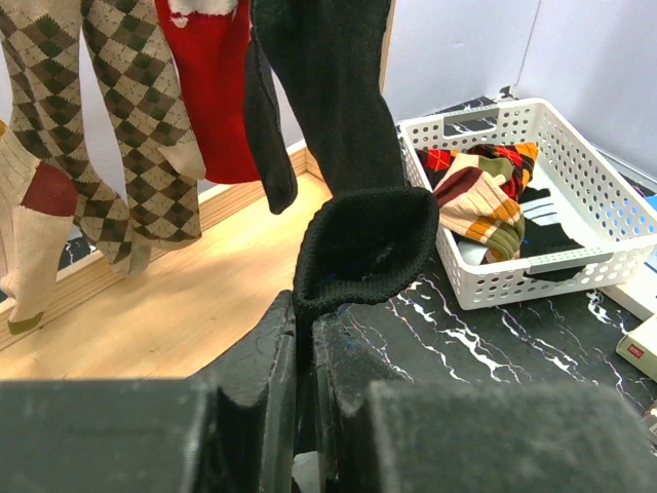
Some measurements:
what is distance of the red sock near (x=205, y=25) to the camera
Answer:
About 335 millimeters from the camera.
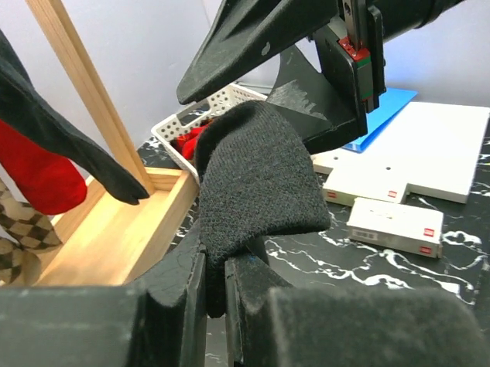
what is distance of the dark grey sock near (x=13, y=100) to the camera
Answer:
About 297 millimeters from the camera.
